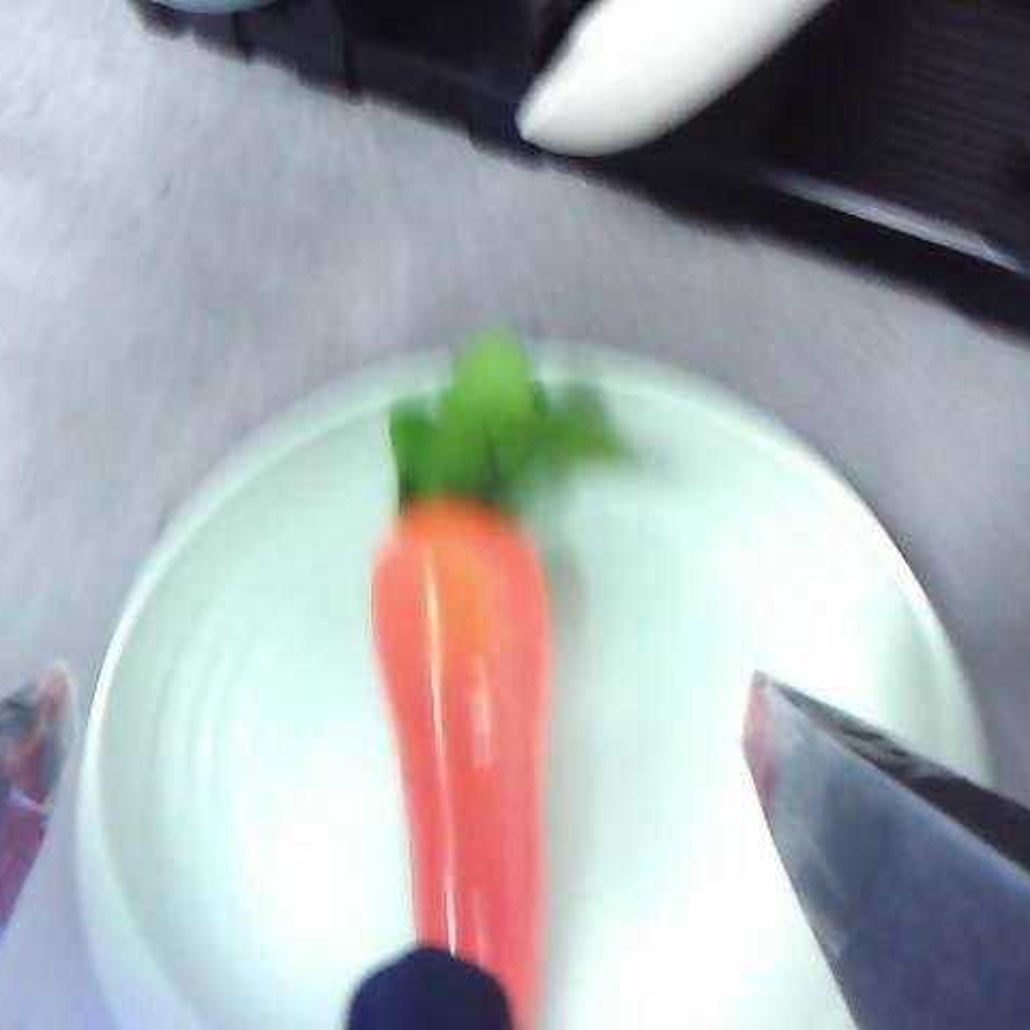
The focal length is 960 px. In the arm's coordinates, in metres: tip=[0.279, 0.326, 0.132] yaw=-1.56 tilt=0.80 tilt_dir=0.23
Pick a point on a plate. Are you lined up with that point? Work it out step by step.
Plate: pixel (226, 711)
Going straight down, the gripper lands at: (496, 782)
Gap right in the image ≈ -0.077 m
Gap up in the image ≈ 0.025 m
Image right, in the arm's axes = (cos(yaw), sin(yaw)) = (cos(-1.56), sin(-1.56)) = (0.011, -1.000)
Image up, in the arm's axes = (-sin(yaw), cos(yaw)) = (1.000, 0.011)
Move = gap right × image right + gap up × image up = -0.077 × (0.011, -1.000) + 0.025 × (1.000, 0.011) = (0.024, 0.077) m
Goal = tip + move = (0.279, 0.326) + (0.024, 0.077) = (0.303, 0.403) m
Length of the move = √(0.024² + 0.077²) = 0.081 m
Lined up (within 0.02 m)? 0.081 ≥ 0.02, so no
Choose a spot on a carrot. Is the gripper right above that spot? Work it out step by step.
Carrot: pixel (464, 689)
Going straight down, the gripper lands at: (496, 782)
Gap right in the image ≈ -0.006 m
Gap up in the image ≈ 0.019 m
Image right, in the arm's axes = (cos(yaw), sin(yaw)) = (cos(-1.56), sin(-1.56)) = (0.011, -1.000)
Image up, in the arm's axes = (-sin(yaw), cos(yaw)) = (1.000, 0.011)
Move = gap right × image right + gap up × image up = -0.006 × (0.011, -1.000) + 0.019 × (1.000, 0.011) = (0.019, 0.006) m
Goal = tip + move = (0.279, 0.326) + (0.019, 0.006) = (0.298, 0.332) m
Length of the move = √(0.019² + 0.006²) = 0.01992 m
Lined up (within 0.02 m)? 0.01992 < 0.02, so yes
